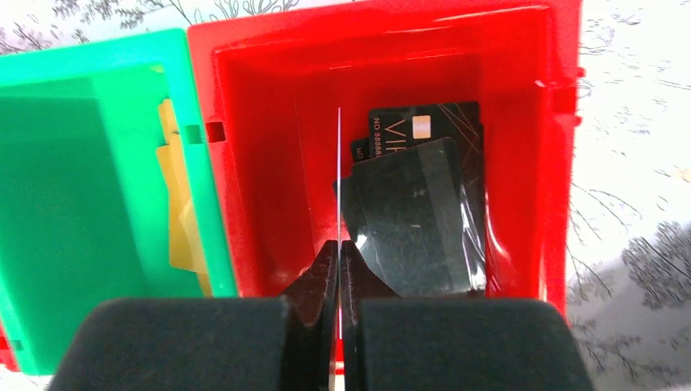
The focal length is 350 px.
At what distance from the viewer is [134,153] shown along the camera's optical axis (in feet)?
0.70

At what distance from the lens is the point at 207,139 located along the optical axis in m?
0.12

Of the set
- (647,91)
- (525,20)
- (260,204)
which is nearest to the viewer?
(525,20)

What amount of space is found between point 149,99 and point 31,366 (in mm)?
148

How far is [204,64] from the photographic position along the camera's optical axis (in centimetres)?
11.5

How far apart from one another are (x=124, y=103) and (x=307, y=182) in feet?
0.39

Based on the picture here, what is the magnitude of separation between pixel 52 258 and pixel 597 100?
0.28 meters

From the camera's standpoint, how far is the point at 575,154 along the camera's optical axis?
17.9cm

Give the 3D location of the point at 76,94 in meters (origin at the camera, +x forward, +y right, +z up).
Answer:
(0.191, -0.149, 0.057)

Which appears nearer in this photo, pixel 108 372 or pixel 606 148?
pixel 108 372

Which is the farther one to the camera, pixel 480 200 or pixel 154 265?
pixel 154 265

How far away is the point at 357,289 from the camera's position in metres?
0.09

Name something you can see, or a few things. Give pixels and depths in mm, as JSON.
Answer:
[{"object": "green tray", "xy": [81, 57], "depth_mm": 122}, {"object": "thin card", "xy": [339, 163], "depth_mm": 192}, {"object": "red tray", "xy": [521, 49], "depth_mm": 116}]

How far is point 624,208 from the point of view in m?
0.18

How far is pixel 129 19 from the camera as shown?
7.69 inches

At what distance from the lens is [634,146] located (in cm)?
17.4

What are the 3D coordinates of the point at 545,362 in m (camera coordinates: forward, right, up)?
(0.030, 0.017, -0.014)

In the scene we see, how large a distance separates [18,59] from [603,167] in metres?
0.26
